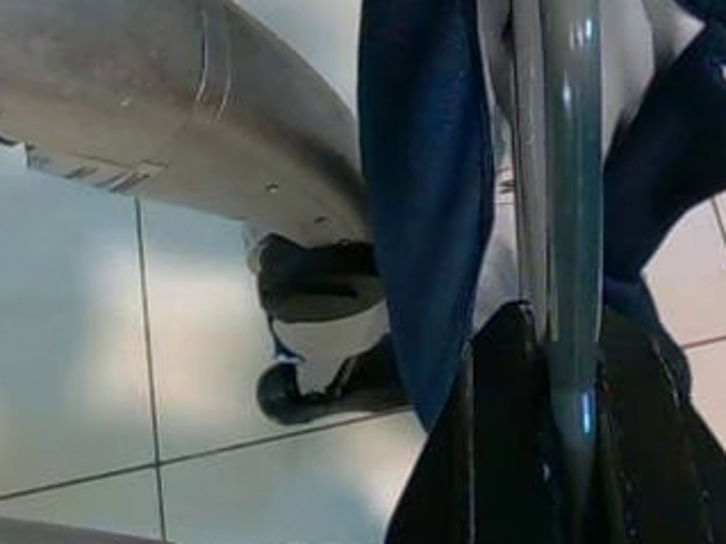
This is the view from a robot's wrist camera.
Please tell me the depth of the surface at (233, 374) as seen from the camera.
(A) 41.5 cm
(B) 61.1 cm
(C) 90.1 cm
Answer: C
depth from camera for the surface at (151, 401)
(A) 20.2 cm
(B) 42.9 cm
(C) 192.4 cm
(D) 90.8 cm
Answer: D
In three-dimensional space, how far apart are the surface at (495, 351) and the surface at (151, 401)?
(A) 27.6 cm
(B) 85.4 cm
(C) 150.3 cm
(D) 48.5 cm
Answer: B
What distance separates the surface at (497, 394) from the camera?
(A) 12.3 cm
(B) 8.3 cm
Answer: B
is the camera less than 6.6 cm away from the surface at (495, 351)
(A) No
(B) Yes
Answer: A
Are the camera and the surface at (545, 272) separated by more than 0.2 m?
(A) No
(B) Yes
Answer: A
